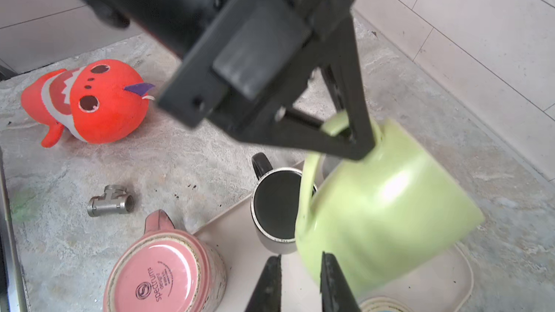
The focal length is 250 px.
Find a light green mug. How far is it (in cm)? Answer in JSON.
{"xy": [388, 211], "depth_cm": 13.8}
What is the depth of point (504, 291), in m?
0.35
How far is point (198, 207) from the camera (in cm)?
36.5
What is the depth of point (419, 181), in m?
0.13
